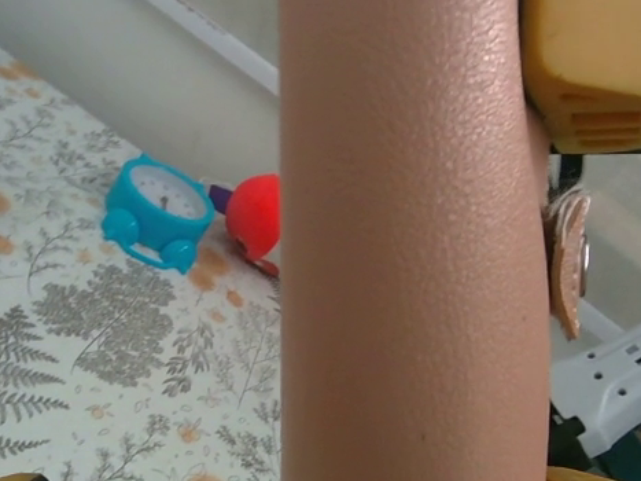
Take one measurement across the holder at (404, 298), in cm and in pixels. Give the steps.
Physical span ≈ 3.0 cm
Edges: (283, 297), (546, 296)
Apparent span = sqrt((546 - 283)^2 + (297 - 296)^2) = 263 px
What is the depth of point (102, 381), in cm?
37.7
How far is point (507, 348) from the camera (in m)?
0.056
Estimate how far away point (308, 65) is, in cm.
5.3
